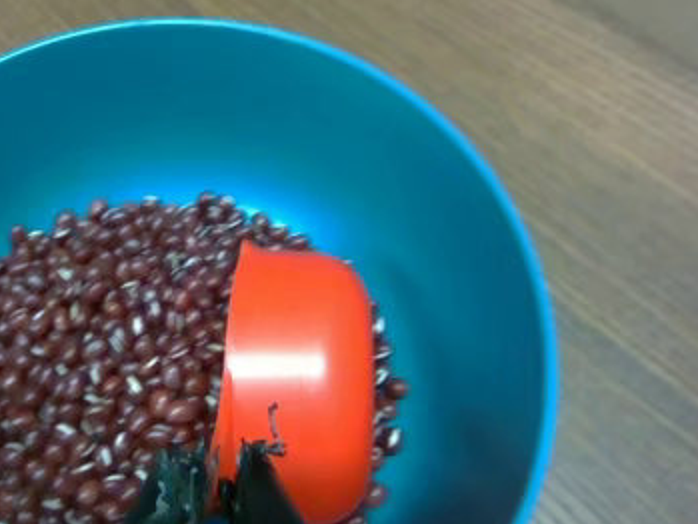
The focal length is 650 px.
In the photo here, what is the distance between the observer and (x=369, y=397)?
0.438 feet

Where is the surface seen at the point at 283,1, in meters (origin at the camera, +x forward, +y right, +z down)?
(0.335, -0.035, -0.137)

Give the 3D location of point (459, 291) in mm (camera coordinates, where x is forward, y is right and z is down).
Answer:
(175, 27, 7)

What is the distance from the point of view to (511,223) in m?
0.155

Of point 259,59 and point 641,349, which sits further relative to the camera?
point 641,349

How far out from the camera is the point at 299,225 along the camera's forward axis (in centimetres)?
21.2

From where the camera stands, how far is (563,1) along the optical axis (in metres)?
0.365

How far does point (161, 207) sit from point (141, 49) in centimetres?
5.5

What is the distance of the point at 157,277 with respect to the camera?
0.621 feet

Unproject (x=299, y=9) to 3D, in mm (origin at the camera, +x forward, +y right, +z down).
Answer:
(334, -26, -131)

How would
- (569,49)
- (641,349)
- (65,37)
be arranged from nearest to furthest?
(65,37) < (641,349) < (569,49)

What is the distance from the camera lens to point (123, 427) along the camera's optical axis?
16.2 cm

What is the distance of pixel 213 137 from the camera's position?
20.0cm

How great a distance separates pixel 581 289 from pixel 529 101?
3.91 inches

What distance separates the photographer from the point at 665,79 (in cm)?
34.7

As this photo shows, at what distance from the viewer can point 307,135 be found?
193 mm

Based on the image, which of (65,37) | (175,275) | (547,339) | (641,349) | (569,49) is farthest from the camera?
(569,49)

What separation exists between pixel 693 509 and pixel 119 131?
0.744 feet

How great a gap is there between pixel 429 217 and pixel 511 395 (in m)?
0.053

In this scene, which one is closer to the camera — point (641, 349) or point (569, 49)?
point (641, 349)

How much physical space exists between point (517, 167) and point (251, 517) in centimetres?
25.7

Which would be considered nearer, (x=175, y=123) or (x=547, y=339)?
(x=547, y=339)
